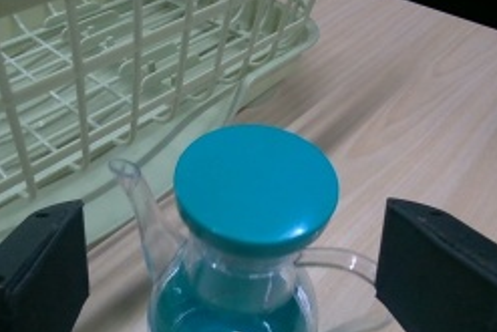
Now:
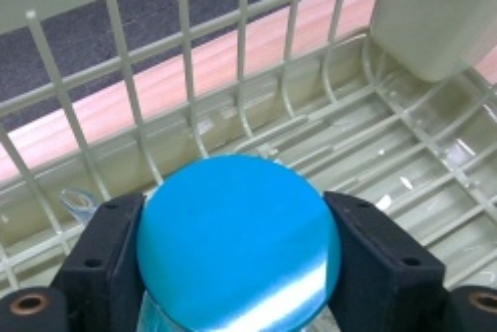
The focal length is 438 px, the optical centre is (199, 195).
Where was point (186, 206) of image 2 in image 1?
moved
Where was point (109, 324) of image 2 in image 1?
on the gripper
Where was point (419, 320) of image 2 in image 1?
on the gripper
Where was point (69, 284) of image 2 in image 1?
on the gripper
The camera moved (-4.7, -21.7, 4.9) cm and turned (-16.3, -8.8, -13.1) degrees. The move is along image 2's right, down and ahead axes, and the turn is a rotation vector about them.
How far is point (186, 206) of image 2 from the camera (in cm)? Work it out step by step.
Match in image 1: it moved, so can't triangulate
Depth by eye ≈ 8.3 cm
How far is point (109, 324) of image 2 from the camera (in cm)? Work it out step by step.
Match in image 1: it moves with the camera, so can't triangulate
Depth by eye ≈ 6.9 cm
